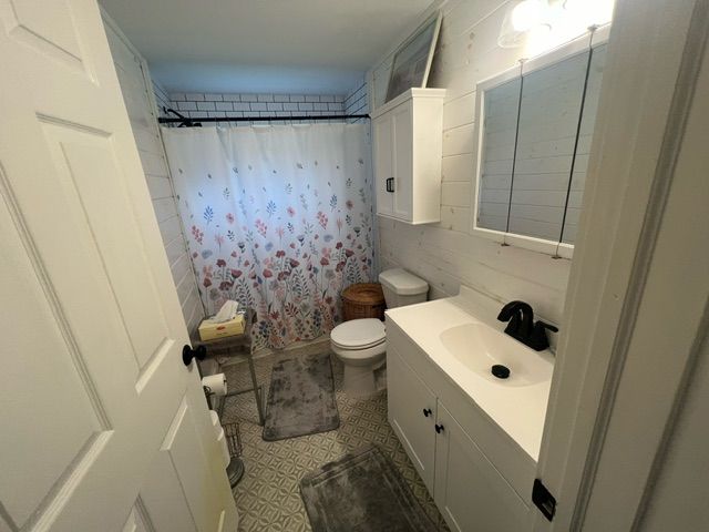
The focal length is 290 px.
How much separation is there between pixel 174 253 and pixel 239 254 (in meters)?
0.49

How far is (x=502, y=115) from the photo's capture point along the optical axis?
1119mm

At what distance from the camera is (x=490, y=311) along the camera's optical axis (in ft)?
4.45

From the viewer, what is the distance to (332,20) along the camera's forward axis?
148 cm

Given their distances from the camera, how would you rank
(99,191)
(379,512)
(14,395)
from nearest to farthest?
1. (14,395)
2. (99,191)
3. (379,512)

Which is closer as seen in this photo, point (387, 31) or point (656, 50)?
point (656, 50)

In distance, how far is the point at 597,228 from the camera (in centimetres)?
35

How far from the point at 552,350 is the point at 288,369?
6.05 feet

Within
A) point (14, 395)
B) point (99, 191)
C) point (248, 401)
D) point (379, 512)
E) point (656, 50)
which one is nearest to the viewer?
point (656, 50)

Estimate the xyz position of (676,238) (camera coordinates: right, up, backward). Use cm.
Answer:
(31, 3, -28)

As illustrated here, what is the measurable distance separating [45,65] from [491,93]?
4.27 ft

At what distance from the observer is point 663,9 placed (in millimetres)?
264

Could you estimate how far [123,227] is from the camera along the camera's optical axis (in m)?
0.68

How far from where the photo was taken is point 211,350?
1702 millimetres

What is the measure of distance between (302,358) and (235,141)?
177cm

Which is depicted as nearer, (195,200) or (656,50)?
(656,50)

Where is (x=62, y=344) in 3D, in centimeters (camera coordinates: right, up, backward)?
(-48, -13, -47)

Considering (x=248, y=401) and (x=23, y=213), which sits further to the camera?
(x=248, y=401)

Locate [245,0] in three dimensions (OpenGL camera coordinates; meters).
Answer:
(-0.48, 1.17, -1.27)

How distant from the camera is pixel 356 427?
1729mm

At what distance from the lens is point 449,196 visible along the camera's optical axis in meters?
1.53

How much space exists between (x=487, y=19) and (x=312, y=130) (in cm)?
131

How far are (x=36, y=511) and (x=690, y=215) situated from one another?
0.86 meters
